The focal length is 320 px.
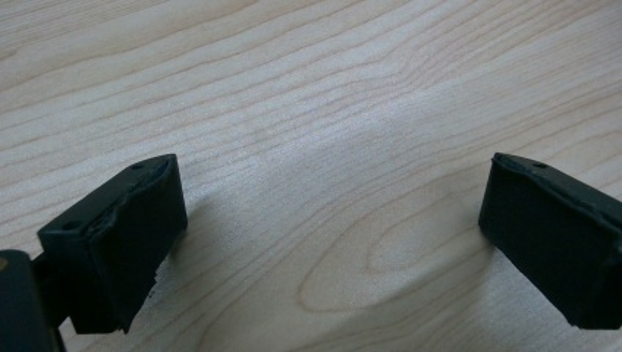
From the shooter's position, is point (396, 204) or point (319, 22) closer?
point (396, 204)

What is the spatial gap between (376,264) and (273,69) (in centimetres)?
7.6

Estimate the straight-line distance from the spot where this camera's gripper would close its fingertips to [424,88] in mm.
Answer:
49

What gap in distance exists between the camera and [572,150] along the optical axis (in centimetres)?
10.5

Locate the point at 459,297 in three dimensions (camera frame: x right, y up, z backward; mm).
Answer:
(41, -33, -86)

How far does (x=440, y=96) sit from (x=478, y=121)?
0.015 meters

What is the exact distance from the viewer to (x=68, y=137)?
0.341ft

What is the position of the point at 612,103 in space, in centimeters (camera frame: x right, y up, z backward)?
(10.8, 2.6, -11.2)

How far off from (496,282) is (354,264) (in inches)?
1.57

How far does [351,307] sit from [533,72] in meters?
0.108

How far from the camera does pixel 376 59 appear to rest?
0.119 meters

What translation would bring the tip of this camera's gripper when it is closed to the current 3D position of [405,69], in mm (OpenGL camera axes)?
(25, 46, -5)

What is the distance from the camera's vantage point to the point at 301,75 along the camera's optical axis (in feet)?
0.378

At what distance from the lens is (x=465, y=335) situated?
3.25 inches

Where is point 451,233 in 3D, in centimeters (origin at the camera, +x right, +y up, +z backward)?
(4.2, -1.7, -9.3)

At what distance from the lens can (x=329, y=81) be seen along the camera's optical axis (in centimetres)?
11.4

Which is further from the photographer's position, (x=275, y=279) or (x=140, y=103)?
(x=140, y=103)

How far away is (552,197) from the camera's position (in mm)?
64

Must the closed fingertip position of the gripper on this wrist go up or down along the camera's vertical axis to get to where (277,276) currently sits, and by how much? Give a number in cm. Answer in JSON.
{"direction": "down", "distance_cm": 2.1}

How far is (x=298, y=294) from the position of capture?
0.086 m

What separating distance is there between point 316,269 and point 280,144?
41mm

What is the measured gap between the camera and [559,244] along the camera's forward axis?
2.50 inches

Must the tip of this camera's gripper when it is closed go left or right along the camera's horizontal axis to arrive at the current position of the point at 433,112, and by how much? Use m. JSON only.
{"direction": "right", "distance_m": 0.032}

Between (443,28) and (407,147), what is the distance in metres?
0.058

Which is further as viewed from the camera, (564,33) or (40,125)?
(564,33)
